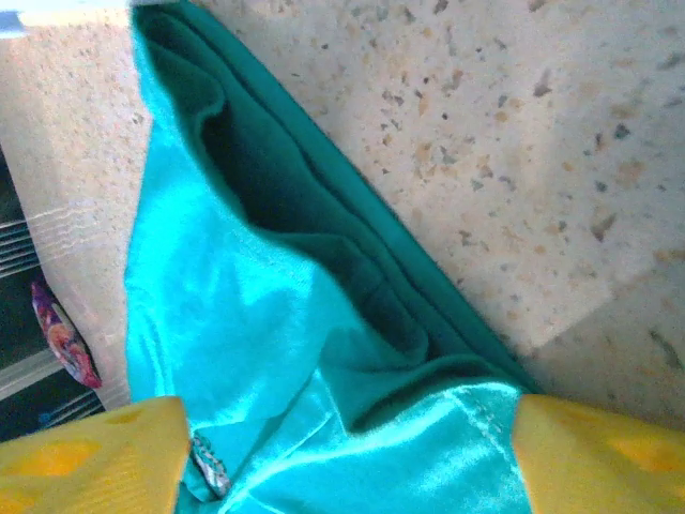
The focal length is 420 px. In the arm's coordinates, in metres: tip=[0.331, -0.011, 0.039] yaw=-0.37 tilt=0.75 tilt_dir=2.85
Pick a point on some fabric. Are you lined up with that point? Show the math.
Fabric: at (344, 384)
Where the gripper would land, going straight down: (370, 398)
Error right in the image: about -0.007 m
Error up in the image: about 0.001 m
Image right, in the arm's axes = (cos(yaw), sin(yaw)) = (cos(-0.37), sin(-0.37)) = (0.932, -0.362)
Image up, in the arm's axes = (-sin(yaw), cos(yaw)) = (0.362, 0.932)
Move = error right * image right + error up * image up = -0.007 * (0.932, -0.362) + 0.001 * (0.362, 0.932) = (-0.006, 0.003) m
New position = tip + move = (0.331, -0.011) + (-0.006, 0.003) = (0.325, -0.008) m
Distance to move = sqrt((-0.006)^2 + 0.003^2) = 0.007 m
Lined up (within 0.02 m)? 0.007 < 0.02, so yes
